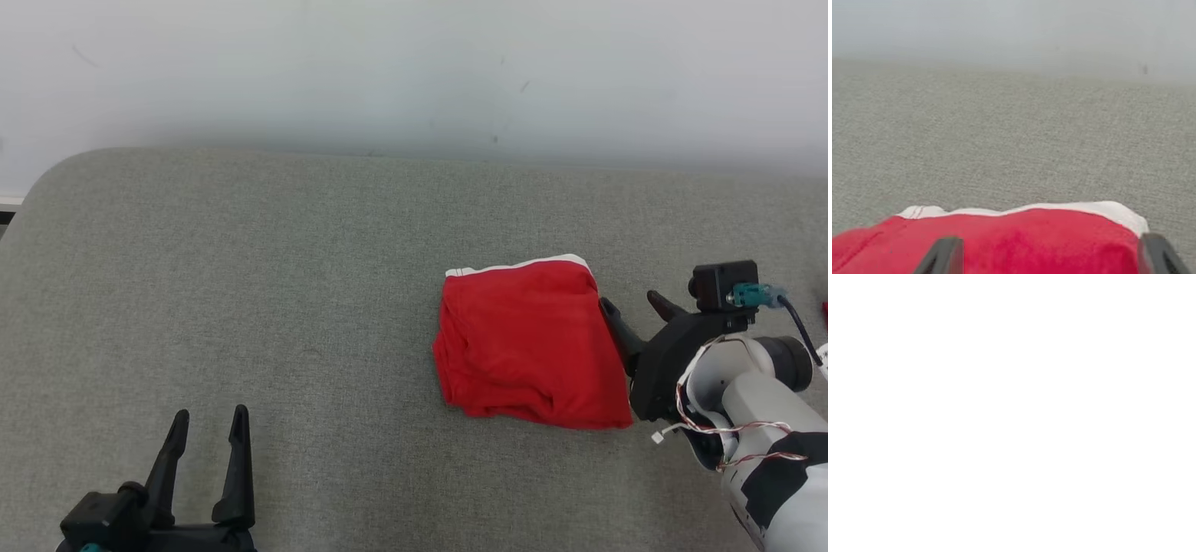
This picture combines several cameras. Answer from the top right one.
In this photo, of the point at (x=845, y=11) and the point at (x=1113, y=168), the one closer to the camera is the point at (x=1113, y=168).
In this photo, of the point at (x=944, y=248) and the point at (x=1038, y=170), the one closer to the camera is the point at (x=944, y=248).
In this photo, of the point at (x=992, y=228) and the point at (x=1103, y=157), the one closer to the camera is the point at (x=992, y=228).
From the lens, the point at (x=1092, y=153) is about 29.3 cm away.
